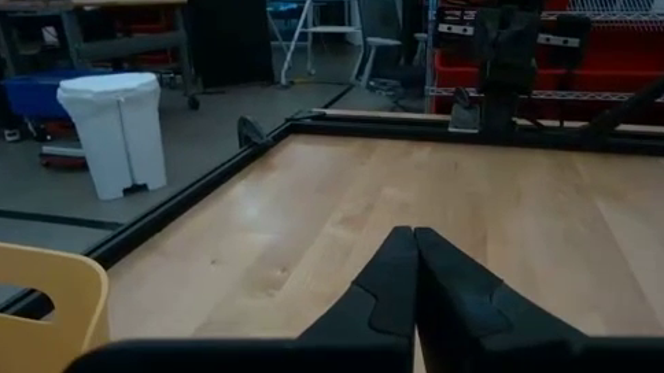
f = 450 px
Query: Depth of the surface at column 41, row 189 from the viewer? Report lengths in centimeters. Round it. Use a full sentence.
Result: Measured from the camera, the surface at column 41, row 189 is 257 cm away.
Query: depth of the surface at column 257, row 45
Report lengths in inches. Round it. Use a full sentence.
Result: In camera coordinates, the surface at column 257, row 45 has a depth of 182 in.
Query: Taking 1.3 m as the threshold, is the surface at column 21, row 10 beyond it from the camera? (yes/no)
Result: Yes.
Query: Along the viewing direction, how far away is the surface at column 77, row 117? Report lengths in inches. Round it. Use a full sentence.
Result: From where the picture was taken, the surface at column 77, row 117 is about 88 in away.
